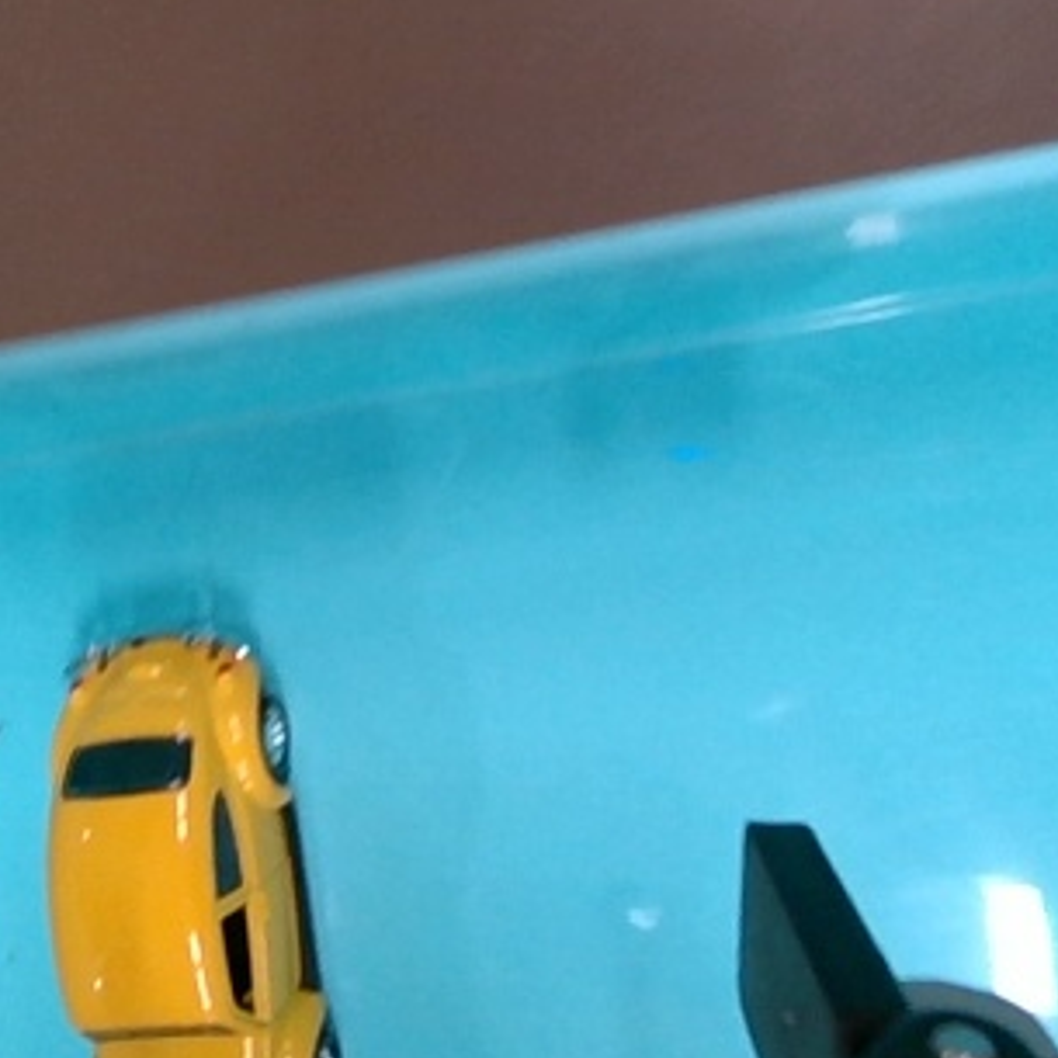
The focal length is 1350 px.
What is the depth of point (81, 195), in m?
0.295
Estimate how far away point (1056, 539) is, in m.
0.251
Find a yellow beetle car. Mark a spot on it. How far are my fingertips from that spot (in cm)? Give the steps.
Where the fingertips would meet: at (360, 852), depth: about 16.4 cm
Yellow beetle car: at (185, 900), depth: about 24.9 cm
Forward = object depth - fingertip depth = 24.9 - 16.4 = 8.5 cm
Right of the fingertips: about -3.8 cm
Down from the fingertips: about 4.0 cm
Distance = sqrt(forward^2 + right^2 + down^2) = sqrt(8.5^2 + (-3.8)^2 + 4.0^2) = 10.1 cm
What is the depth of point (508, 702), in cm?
27.0
